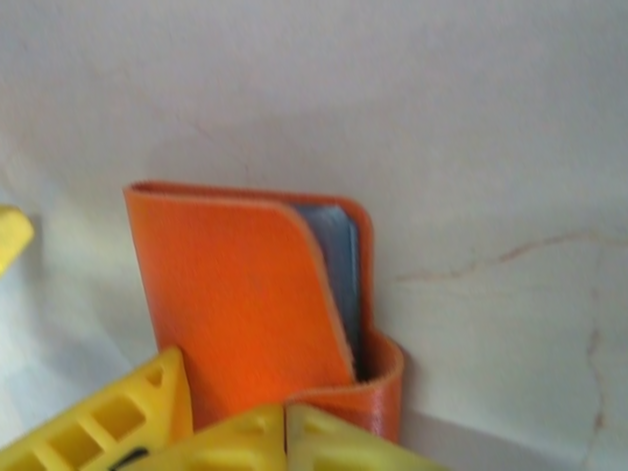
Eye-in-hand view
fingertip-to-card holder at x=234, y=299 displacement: left: 12 millimeters / up: 16 millimeters / forward: 24 millimeters
